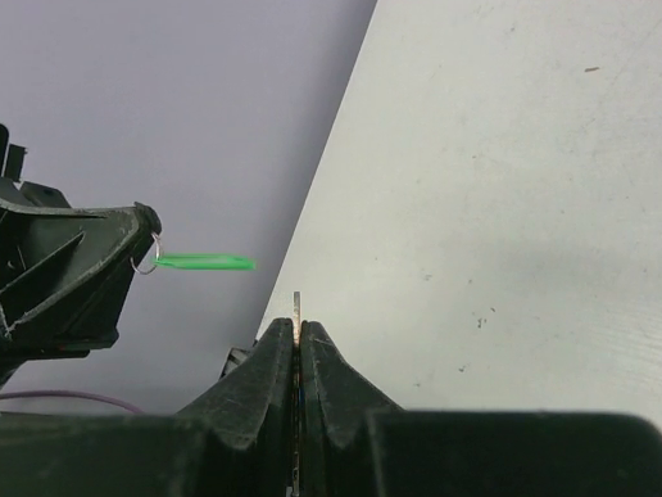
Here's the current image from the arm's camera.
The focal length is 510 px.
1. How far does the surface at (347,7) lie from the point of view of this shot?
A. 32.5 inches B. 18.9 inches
A
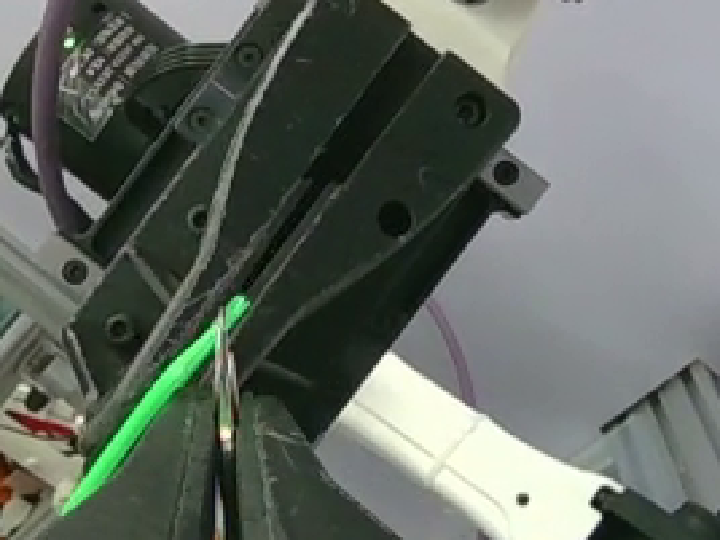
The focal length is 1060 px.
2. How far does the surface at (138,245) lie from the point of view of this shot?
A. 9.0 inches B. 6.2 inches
A
